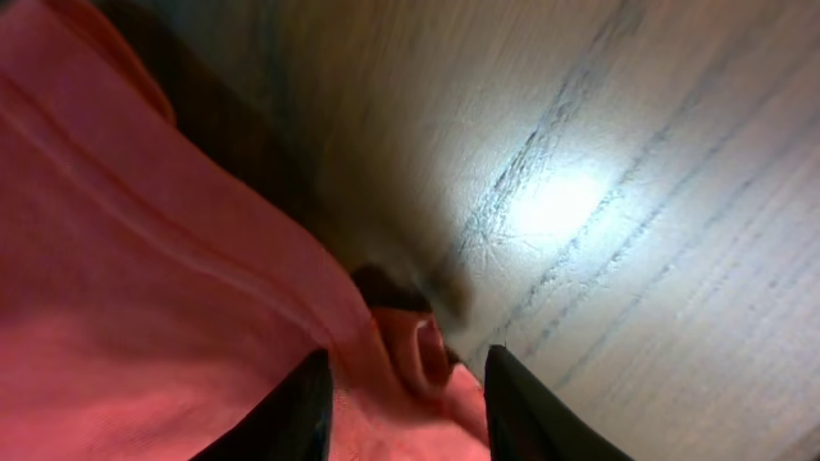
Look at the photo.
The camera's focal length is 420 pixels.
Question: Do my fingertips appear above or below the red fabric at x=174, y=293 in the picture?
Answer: below

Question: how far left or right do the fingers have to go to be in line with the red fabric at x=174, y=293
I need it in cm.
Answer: left: 4.7

